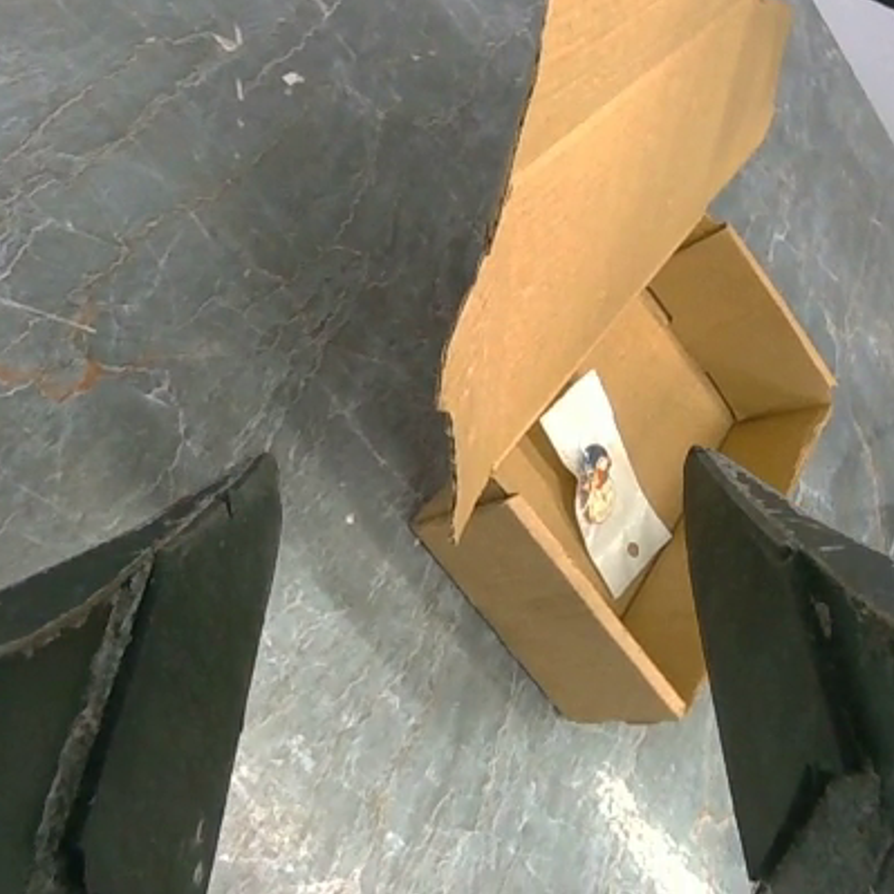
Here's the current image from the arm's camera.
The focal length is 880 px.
A vertical line starts at the photo's centre and slides sideways. To reach a side edge without ever crossing the small white card at (619, 525), which way should it slide, right or left? Left.
Going to the small white card at (619, 525) and then back again, does the gripper move rightward first, in the camera's view? Yes.
